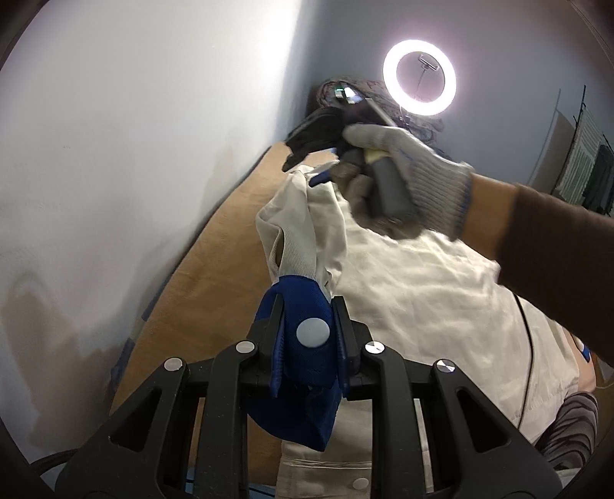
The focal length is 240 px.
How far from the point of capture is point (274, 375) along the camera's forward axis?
72 mm

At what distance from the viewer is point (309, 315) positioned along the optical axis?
0.358 ft

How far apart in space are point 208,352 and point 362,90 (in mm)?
1360

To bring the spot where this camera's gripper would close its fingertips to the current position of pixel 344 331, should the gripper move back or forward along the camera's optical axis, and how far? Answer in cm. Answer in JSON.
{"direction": "back", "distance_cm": 3.7}

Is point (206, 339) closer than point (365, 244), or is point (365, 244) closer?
point (206, 339)

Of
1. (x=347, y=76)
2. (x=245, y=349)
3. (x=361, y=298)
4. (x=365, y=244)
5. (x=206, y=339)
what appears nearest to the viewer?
(x=245, y=349)

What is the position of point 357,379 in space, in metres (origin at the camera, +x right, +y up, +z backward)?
(0.017, -0.047, -0.071)

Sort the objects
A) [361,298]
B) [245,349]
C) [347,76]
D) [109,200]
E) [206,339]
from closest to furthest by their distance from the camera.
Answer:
[245,349], [109,200], [206,339], [361,298], [347,76]

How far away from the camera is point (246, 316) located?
24.3 cm

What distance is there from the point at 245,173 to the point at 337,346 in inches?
19.06

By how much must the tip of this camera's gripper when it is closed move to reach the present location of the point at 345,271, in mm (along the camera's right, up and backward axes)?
(55, -6, -202)

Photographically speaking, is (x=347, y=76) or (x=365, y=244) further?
(x=347, y=76)

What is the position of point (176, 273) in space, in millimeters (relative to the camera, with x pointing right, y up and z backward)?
(-159, -37, -254)

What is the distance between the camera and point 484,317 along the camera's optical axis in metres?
0.277

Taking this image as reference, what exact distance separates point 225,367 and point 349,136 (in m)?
0.211

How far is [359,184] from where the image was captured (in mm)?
183

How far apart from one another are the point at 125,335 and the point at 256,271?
18.5cm

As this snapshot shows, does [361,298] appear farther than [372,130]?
Yes

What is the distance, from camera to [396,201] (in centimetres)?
17.7

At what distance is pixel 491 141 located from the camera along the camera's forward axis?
146.2 cm

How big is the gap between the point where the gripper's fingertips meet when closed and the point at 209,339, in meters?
0.141

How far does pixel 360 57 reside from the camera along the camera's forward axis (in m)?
1.158

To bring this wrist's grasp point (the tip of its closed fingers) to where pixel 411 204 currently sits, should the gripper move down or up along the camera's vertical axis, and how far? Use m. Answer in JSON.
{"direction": "up", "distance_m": 0.066}

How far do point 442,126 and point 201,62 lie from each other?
55.62 inches

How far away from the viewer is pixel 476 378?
21.2 centimetres

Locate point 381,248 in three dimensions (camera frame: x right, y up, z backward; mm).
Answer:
(125, -9, -385)

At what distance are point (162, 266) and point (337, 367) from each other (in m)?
0.259
